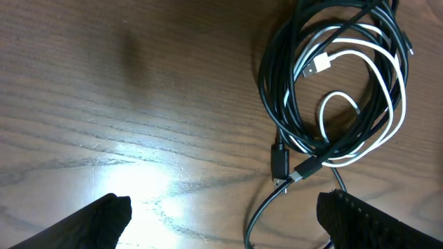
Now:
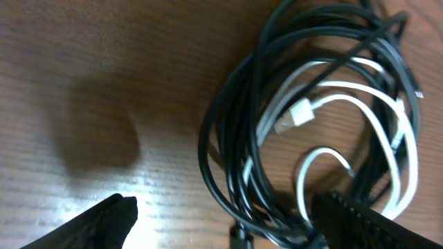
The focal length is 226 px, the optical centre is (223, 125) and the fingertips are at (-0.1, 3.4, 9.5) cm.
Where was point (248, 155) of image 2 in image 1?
[287, 88]
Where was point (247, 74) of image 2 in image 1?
[287, 32]
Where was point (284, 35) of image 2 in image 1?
[312, 5]
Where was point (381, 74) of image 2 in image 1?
[381, 36]
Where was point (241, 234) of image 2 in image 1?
[280, 147]
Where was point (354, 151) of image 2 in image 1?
[361, 96]
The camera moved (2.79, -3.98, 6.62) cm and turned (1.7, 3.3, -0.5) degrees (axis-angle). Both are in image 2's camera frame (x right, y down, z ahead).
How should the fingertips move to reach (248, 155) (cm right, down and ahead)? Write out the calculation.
In image 1: (287, 88)
Lens distortion: small
With the camera's turn undone = (287, 88) rotated by (-1.7, -3.3, 0.5) degrees = (273, 96)
Disparity in y = 96 − 155 = -59 px
Pixels from centre = 96 − 125 = -29 px
Depth = (focal length × move down − pixels from centre × move ahead) ÷ disparity = (226 × (-3.98) − (-29) × 6.62) ÷ (-59) = (-899.48 − (-191.98)) ÷ (-59) = -707.5 ÷ (-59) = 12.0 cm
Right of the camera = (x − centre x) × depth ÷ focal length = (248 − 223) × 12.0 ÷ 226 = 1.3 cm
Down from the camera = (y − centre y) × depth ÷ focal length = (155 − 125) × 12.0 ÷ 226 = 1.6 cm
From the fingertips = (right, down, depth) − fingertips = (1.3, 1.6, 12.0) − (-0.1, 3.4, 9.5) = (1.4, -1.8, 2.5) cm
Between the fingers? no
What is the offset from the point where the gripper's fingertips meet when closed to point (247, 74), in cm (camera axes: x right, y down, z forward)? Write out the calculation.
In image 1: (287, 32)
Lens distortion: small
With the camera's turn undone = (287, 32) rotated by (-1.7, -3.3, 0.5) degrees = (273, 42)
Disparity in y = 42 − 74 = -32 px
Pixels from centre = 42 − 125 = -83 px
Depth = (focal length × move down − pixels from centre × move ahead) ÷ disparity = (226 × (-3.98) − (-83) × 6.62) ÷ (-32) = (-899.48 − (-549.46)) ÷ (-32) = -350.02 ÷ (-32) = 10.9 cm
Right of the camera = (x − centre x) × depth ÷ focal length = (247 − 223) × 10.9 ÷ 226 = 1.2 cm
Down from the camera = (y − centre y) × depth ÷ focal length = (74 − 125) × 10.9 ÷ 226 = -2.5 cm
From the fingertips = (right, down, depth) − fingertips = (1.2, -2.5, 10.9) − (-0.1, 3.4, 9.5) = (1.3, -5.9, 1.4) cm
Between the fingers? no
